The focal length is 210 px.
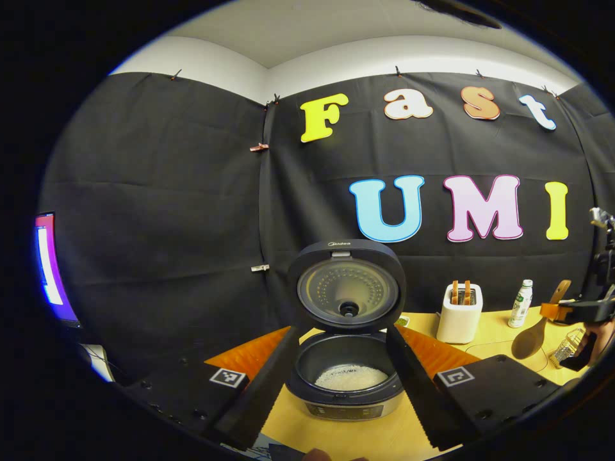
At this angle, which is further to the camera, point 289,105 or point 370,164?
point 289,105

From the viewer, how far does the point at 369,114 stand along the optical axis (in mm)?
838

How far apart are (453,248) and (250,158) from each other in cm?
115.5

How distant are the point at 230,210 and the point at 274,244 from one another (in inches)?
12.71

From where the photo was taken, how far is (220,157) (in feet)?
3.035

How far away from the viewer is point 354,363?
414 mm

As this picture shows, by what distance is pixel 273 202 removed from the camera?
1.127 m

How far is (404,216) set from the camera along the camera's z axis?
2.644 feet

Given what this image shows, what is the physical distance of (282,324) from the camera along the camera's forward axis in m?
1.108

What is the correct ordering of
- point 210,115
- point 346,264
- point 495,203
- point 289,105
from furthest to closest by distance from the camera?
1. point 289,105
2. point 210,115
3. point 495,203
4. point 346,264

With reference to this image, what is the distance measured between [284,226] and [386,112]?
865mm

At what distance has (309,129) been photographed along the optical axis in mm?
1008

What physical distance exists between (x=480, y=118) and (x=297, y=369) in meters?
1.220

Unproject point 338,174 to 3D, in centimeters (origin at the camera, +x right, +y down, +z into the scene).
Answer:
(14.2, -30.6, 94.0)

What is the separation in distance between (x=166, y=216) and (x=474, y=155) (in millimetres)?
1329

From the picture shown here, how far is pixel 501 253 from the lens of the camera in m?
0.558

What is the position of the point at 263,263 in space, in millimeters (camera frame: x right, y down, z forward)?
(-249, 206, 1115)

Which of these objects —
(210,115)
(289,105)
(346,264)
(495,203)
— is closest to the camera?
(346,264)

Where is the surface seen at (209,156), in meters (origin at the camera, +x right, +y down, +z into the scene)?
(-0.500, -0.408, 0.875)

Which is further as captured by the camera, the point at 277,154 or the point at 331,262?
the point at 277,154

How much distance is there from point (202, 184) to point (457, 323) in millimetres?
1167

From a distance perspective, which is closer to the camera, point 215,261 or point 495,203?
point 495,203

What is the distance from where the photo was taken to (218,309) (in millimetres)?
848
